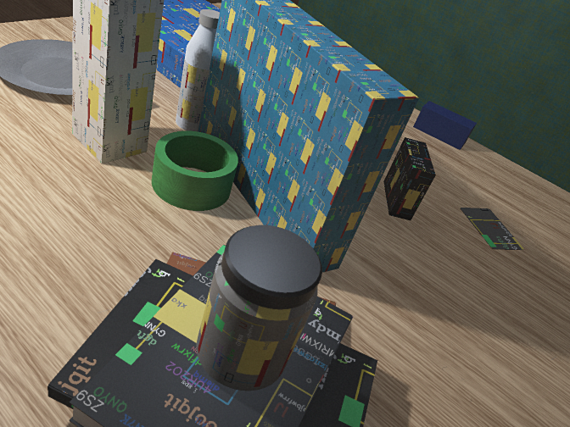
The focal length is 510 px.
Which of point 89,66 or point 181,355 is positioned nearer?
point 181,355

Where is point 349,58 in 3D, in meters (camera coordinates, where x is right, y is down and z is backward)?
(0.059, -0.145, -0.475)

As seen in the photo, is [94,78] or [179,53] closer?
[94,78]

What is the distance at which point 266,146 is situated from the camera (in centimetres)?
56.4

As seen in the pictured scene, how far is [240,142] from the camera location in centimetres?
61.3

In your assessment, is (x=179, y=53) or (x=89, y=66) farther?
(x=179, y=53)

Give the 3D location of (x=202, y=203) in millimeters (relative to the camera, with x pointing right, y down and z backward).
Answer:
(-95, -11, -577)

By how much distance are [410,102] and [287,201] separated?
168 mm

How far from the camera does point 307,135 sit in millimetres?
498

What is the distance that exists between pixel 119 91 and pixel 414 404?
0.442 m

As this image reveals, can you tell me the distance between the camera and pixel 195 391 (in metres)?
0.344

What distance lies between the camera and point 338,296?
53.7cm

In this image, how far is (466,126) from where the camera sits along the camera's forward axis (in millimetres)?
874

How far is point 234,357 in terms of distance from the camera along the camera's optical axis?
32.8 centimetres

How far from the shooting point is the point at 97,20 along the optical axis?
0.510 m

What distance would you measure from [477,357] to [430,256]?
0.147m

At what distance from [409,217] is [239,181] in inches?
9.10
